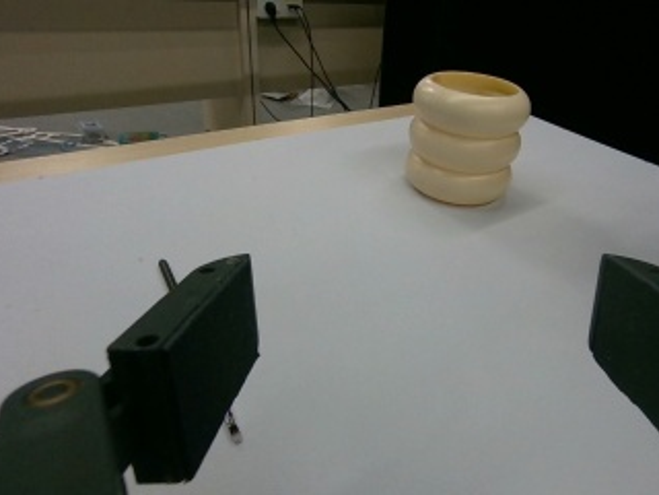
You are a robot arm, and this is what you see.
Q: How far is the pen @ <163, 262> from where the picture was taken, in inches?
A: It's roughly 12.4 inches from the lens.
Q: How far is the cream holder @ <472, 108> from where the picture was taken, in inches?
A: It's roughly 14.0 inches from the lens.
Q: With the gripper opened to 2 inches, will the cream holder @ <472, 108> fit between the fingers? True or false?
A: false
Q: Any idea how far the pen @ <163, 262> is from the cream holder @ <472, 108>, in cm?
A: Roughly 26.1 centimeters.
